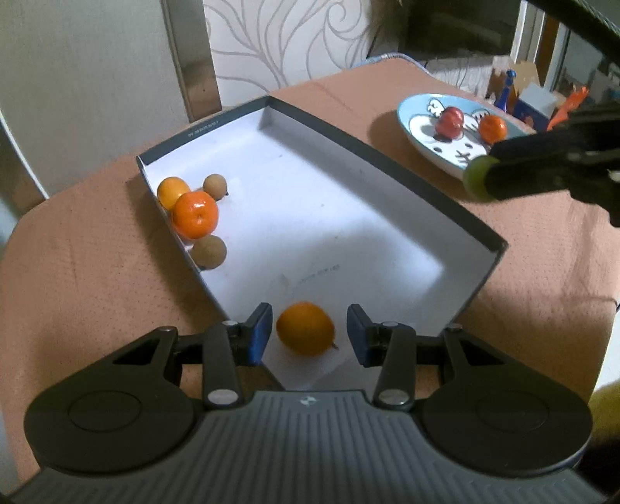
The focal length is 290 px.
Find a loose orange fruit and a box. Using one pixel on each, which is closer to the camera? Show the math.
Loose orange fruit: at (305, 329), depth ≈ 14.9 cm
Box: at (329, 202), depth ≈ 25.5 cm
Depths: 14.9 < 25.5
Closer: loose orange fruit
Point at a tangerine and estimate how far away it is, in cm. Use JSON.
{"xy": [194, 215], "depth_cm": 21.0}
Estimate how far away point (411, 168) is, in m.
0.287
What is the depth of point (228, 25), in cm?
38.6
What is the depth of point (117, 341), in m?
0.175
